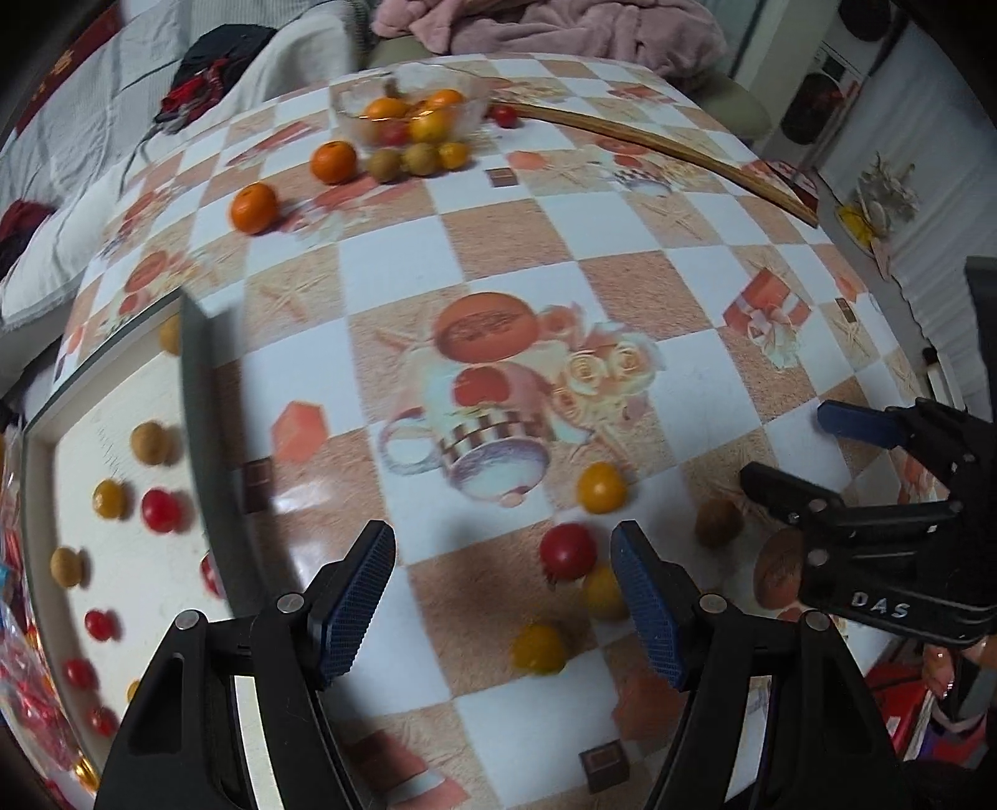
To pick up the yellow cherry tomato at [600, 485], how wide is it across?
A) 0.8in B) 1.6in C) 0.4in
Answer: A
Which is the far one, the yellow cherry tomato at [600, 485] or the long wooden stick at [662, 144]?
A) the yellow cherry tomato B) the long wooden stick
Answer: B
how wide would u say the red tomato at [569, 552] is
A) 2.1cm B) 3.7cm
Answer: A
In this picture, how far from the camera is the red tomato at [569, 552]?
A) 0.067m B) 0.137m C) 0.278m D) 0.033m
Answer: B
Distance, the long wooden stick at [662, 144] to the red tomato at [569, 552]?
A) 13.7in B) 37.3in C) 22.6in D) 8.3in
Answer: A
